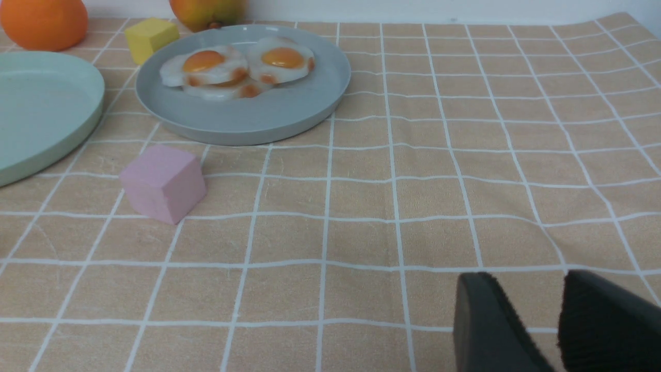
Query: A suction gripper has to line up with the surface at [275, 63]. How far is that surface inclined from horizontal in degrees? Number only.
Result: 5
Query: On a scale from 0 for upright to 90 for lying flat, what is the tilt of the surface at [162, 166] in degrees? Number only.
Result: 89
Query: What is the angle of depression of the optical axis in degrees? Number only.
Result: 42
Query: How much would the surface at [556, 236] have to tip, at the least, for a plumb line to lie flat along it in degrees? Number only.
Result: 90
